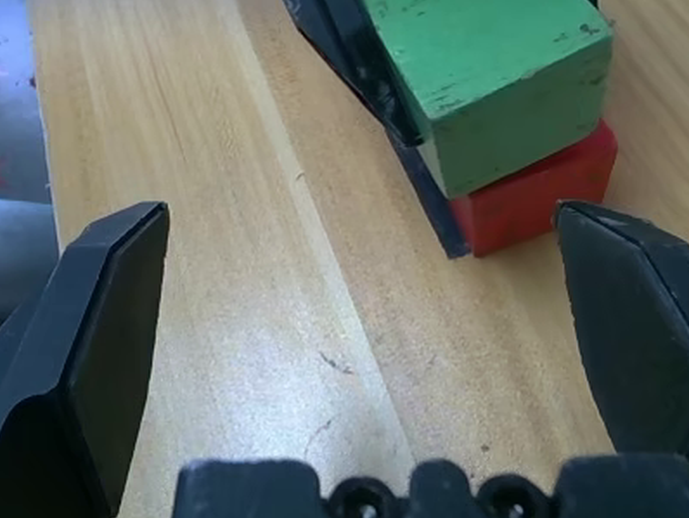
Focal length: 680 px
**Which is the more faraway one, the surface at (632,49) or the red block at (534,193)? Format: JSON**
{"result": "surface at (632,49)"}

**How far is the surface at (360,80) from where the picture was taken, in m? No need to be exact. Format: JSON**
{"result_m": 0.16}

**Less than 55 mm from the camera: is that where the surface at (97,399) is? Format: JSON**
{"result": false}

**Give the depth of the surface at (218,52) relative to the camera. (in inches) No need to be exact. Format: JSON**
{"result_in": 11}

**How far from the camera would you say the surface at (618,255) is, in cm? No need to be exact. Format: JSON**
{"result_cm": 11}

